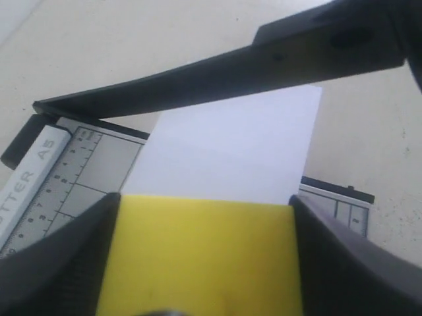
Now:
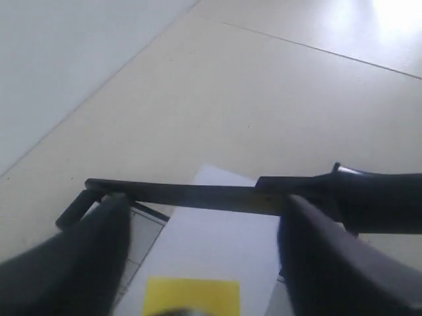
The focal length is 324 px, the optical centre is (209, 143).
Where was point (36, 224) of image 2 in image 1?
out of view
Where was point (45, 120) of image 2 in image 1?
out of view
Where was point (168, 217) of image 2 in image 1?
[148, 134]
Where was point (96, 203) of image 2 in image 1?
[48, 127]
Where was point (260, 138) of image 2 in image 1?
[253, 31]
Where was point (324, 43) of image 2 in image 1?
out of view
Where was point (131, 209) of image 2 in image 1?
[96, 129]
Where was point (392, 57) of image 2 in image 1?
out of view
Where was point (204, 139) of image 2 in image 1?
[183, 43]
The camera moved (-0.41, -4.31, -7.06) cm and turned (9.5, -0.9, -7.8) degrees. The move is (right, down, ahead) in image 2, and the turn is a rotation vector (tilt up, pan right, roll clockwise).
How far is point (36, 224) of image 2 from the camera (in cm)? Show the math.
Same point in image 1: out of view, so can't triangulate
Depth: about 33.6 cm
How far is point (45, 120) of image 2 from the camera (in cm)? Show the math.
Same point in image 1: out of view, so can't triangulate
Depth: about 39.6 cm
